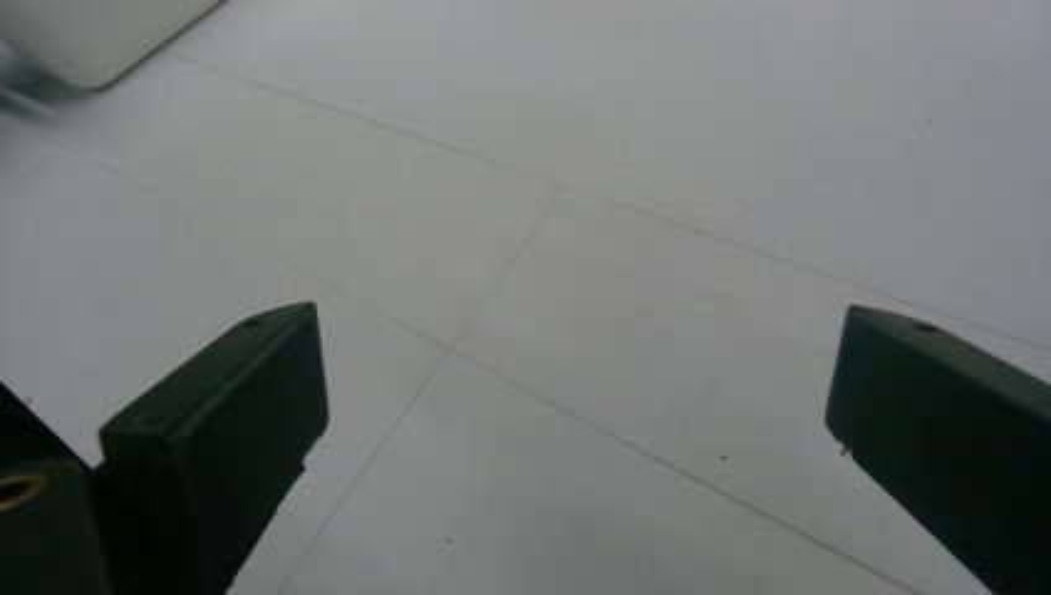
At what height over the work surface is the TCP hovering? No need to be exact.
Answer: 9 cm
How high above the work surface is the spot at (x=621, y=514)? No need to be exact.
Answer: 0 cm
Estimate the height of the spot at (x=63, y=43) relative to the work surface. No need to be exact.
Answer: 4 cm
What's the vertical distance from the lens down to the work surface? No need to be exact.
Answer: 19 cm
